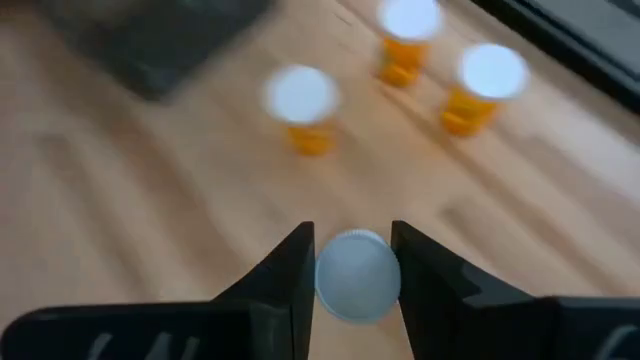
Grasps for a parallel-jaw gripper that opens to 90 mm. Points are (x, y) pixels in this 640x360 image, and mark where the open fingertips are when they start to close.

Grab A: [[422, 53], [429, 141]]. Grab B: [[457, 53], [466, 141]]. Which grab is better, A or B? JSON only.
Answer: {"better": "B", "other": "slips"}

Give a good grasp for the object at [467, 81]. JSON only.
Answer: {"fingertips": [[437, 76], [515, 116]]}

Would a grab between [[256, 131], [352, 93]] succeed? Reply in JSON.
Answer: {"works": true}

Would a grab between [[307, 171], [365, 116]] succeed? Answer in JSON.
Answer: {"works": false, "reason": "slips"}

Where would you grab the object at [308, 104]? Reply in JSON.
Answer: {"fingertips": [[264, 126], [348, 105]]}

